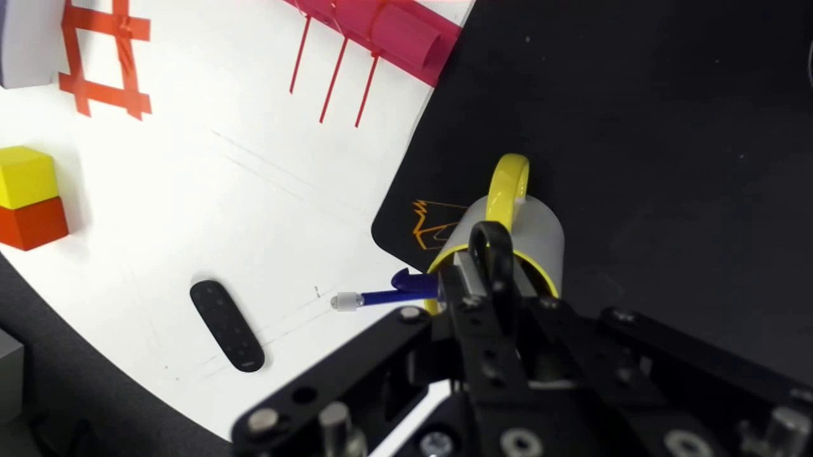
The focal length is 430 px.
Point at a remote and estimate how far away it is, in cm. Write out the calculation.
Pixel: (227, 324)
Edge pixels: (200, 282), (256, 370)
Size in the image = sqrt((256 - 200)^2 + (370 - 282)^2) = 104 px
Physical size: about 11.7 cm
Depth = focal length * physical size / size in the image = 430 * 11.7 / 104 = 48.4 cm
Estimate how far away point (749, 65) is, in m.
0.256
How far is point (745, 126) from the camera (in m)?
0.268
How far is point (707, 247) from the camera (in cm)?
30.1
